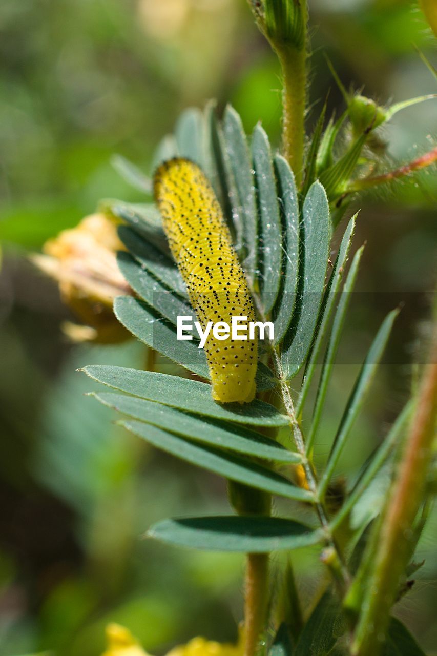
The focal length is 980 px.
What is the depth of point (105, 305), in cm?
11.2
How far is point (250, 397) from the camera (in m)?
0.082
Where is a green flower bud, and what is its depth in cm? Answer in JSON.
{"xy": [365, 114], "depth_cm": 8.7}
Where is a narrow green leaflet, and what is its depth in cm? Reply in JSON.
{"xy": [334, 346], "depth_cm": 7.4}
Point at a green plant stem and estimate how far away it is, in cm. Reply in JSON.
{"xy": [313, 483], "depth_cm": 7.7}
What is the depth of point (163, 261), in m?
0.098
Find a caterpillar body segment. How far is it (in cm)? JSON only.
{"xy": [209, 274], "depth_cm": 8.9}
